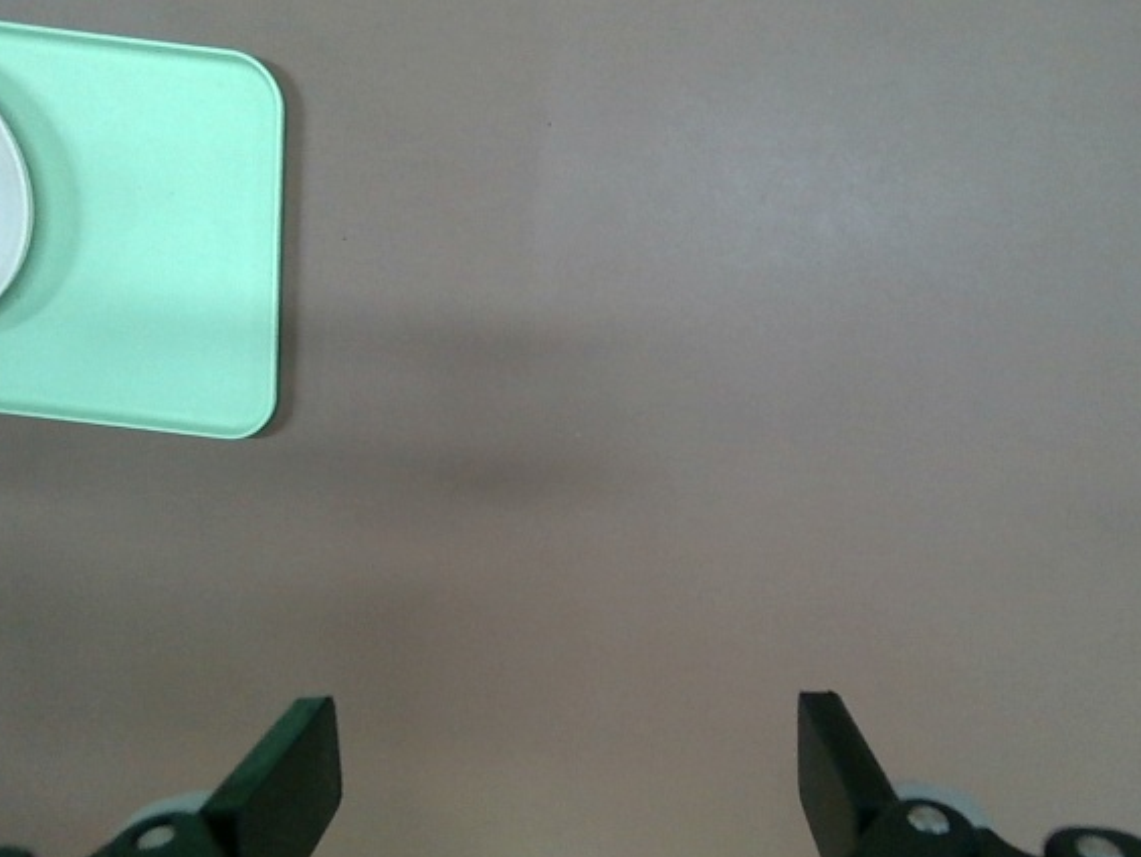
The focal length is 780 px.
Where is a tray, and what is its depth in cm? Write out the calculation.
Position in the image: (138, 316)
Edge pixels: (118, 424), (128, 38)
Size in the image = √((128 − 118)² + (424 − 38)²) = 386 px
Physical size ≈ 26.8 cm
Depth = focal length × physical size / size in the image = 780 × 26.8 / 386 = 54.2 cm
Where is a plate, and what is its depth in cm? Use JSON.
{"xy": [7, 255], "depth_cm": 54.5}
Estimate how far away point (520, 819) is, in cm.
64.1
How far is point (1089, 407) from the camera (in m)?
0.559
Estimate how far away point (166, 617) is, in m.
0.611
